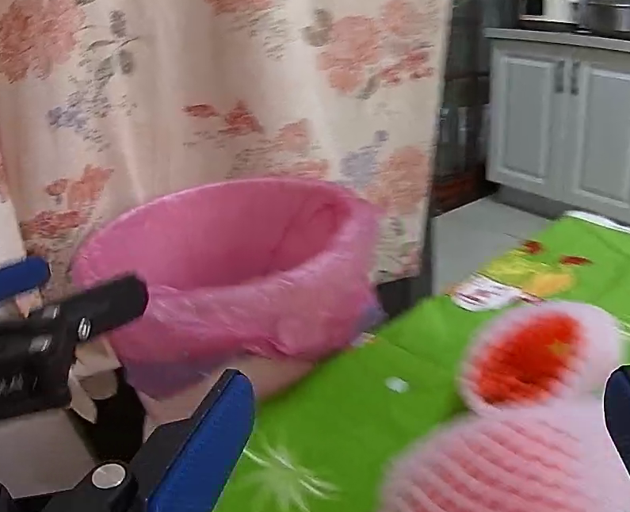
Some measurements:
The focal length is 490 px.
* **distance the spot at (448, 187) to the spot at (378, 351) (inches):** 75
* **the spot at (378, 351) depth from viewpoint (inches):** 14
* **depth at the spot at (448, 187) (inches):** 84
